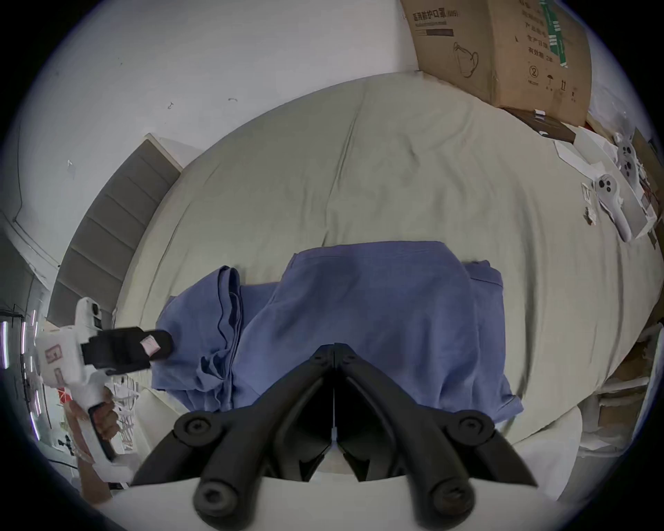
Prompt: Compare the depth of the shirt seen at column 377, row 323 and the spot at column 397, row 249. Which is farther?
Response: spot at column 397, row 249

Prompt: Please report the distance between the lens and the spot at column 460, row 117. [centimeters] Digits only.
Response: 27.3

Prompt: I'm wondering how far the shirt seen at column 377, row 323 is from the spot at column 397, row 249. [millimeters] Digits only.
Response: 74

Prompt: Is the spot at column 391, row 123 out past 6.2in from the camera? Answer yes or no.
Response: yes

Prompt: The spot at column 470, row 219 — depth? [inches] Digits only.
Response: 7.0

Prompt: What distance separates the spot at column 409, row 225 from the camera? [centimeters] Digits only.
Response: 20.1

